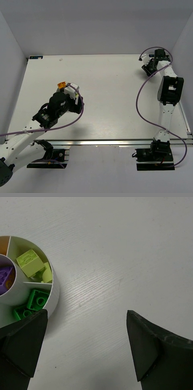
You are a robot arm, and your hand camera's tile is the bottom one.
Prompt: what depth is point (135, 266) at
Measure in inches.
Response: around 13.6 in

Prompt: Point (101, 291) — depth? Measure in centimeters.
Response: around 32.6 cm

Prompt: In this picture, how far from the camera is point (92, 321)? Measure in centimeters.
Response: around 31.0 cm

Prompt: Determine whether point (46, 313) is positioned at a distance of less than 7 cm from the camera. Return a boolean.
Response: false

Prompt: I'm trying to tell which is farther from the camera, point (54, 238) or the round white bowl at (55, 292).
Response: point (54, 238)

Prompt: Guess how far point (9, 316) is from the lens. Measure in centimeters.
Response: around 24.3 cm

